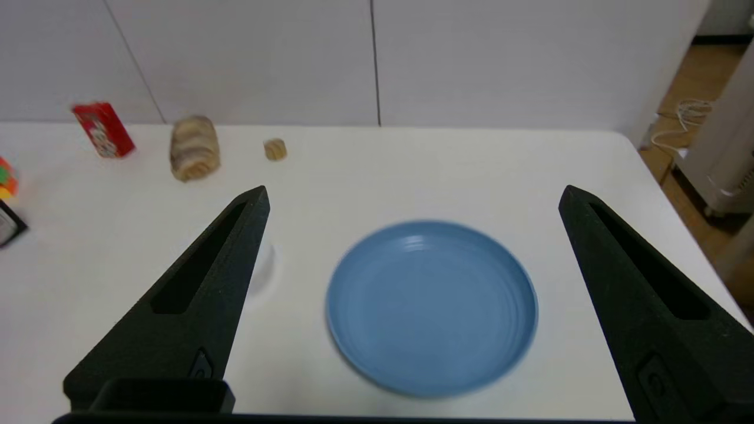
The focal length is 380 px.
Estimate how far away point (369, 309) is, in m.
0.391
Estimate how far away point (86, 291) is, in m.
0.432
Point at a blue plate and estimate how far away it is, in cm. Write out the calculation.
Position in the image: (433, 298)
Endpoints: (326, 309), (536, 309)
Span in the image = 536 - 326 = 210 px
True span ~ 20.0 cm
Distance from the camera = focal length * true span / span in the image = 380 * 20.0 / 210 = 36.2 cm
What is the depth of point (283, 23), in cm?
55.0
